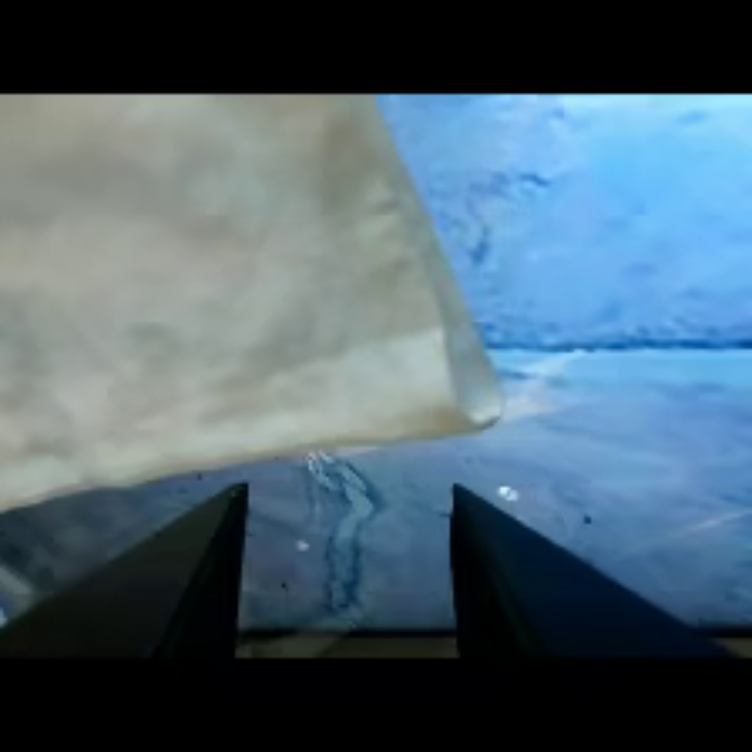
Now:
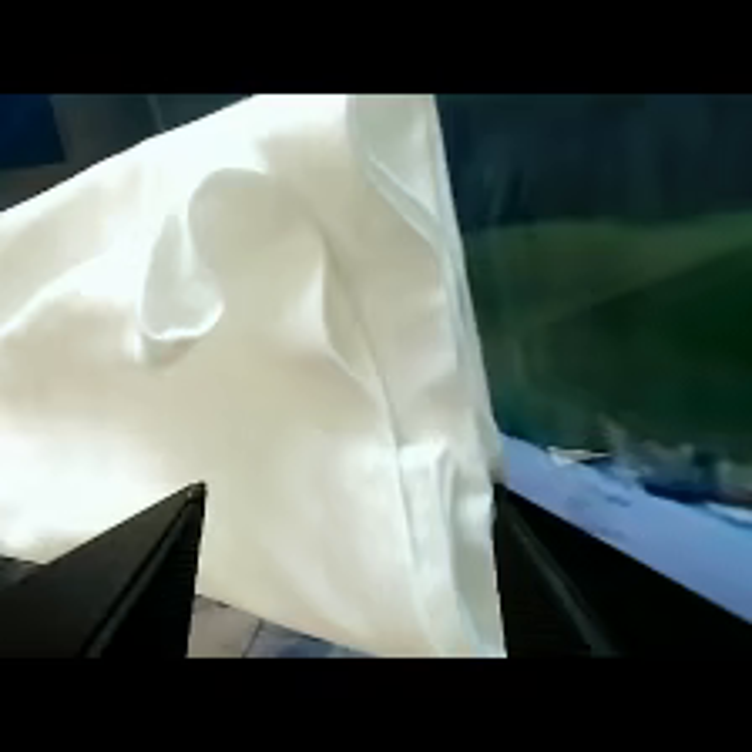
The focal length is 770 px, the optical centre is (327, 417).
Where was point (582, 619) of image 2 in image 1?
on the gripper
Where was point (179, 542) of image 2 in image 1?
on the gripper
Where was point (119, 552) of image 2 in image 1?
on the gripper
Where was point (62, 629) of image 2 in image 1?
on the gripper
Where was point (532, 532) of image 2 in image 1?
on the gripper
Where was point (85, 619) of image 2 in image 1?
on the gripper
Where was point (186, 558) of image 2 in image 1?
on the gripper
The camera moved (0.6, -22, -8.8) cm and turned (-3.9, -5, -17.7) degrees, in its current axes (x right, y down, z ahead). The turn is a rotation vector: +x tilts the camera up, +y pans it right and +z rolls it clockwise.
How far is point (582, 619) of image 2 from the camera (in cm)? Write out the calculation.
In image 1: it moves with the camera, so can't triangulate
Estimated depth ~ 11.9 cm
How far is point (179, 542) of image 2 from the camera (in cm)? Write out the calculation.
In image 1: it moves with the camera, so can't triangulate
Estimated depth ~ 14.5 cm
